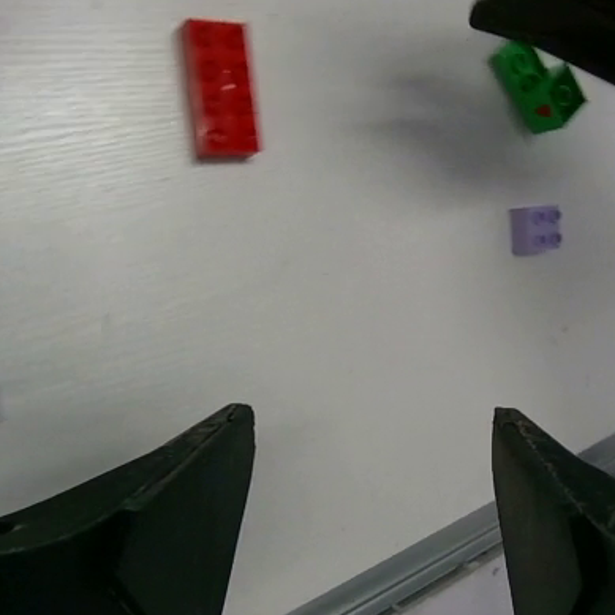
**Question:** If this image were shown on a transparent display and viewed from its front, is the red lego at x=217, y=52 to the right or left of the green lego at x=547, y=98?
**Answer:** left

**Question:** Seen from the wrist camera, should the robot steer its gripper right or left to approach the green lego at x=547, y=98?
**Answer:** right

